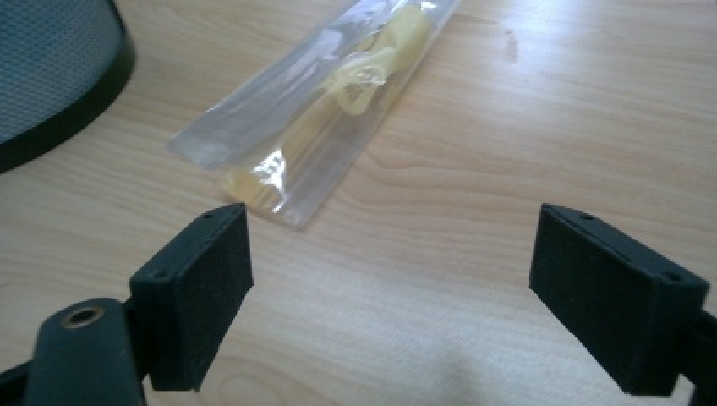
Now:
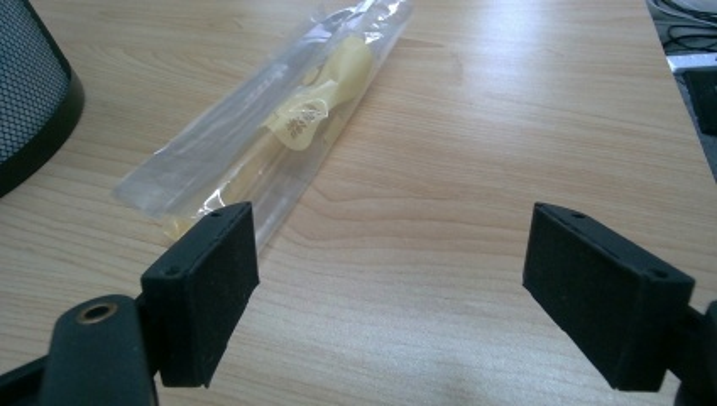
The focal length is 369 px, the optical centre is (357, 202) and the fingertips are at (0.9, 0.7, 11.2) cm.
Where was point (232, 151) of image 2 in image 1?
[287, 112]
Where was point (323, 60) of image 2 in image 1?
[378, 28]
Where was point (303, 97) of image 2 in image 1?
[360, 62]
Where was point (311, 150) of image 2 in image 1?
[365, 116]
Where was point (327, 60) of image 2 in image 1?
[382, 27]
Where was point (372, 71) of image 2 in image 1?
[428, 43]
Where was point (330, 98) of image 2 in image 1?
[388, 65]
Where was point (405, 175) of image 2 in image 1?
[458, 147]
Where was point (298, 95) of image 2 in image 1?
[355, 60]
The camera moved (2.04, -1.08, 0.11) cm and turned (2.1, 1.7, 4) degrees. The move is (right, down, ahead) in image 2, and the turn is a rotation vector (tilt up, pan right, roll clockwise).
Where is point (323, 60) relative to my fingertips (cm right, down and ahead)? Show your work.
In image 1: (378, 28)
Lens distortion: small
With the camera's turn undone = (378, 28) rotated by (-2.1, -1.7, -4) degrees = (355, 44)
Shift in x = 355 - 323 = 32 px
Pixels from centre = 355 - 357 = -2 px
Depth = (focal length * move right - pixels from centre * move ahead) / shift = (369 * 2.04 - (-2) * 0.11) / 32 = (752.76 - (-0.22)) / 32 = 752.98 / 32 = 23.5 cm
Right of the camera = (x - centre x) * depth / focal length = (323 - 357) * 23.5 / 369 = -2.2 cm
Down from the camera = (y - centre y) * depth / focal length = (60 - 202) * 23.5 / 369 = -9.0 cm
From the fingertips = (right, down, depth) - fingertips = (-2.2, -9.0, 23.5) - (0.9, 0.7, 11.2) = (-3.1, -9.7, 12.3) cm
Between the fingers? no
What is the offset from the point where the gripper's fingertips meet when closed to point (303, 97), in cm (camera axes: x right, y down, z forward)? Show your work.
In image 1: (360, 62)
Lens distortion: small
With the camera's turn undone = (360, 62) rotated by (-2.1, -1.7, -4) degrees = (340, 78)
Shift in x = 340 - 303 = 37 px
Pixels from centre = 340 - 357 = -17 px
Depth = (focal length * move right - pixels from centre * move ahead) / shift = (369 * 2.04 - (-17) * 0.11) / 37 = (752.76 - (-1.87)) / 37 = 754.63 / 37 = 20.4 cm
Right of the camera = (x - centre x) * depth / focal length = (303 - 357) * 20.4 / 369 = -3.0 cm
Down from the camera = (y - centre y) * depth / focal length = (97 - 202) * 20.4 / 369 = -5.8 cm
From the fingertips = (right, down, depth) - fingertips = (-3.0, -5.8, 20.4) - (0.9, 0.7, 11.2) = (-3.9, -6.5, 9.2) cm
Between the fingers? no
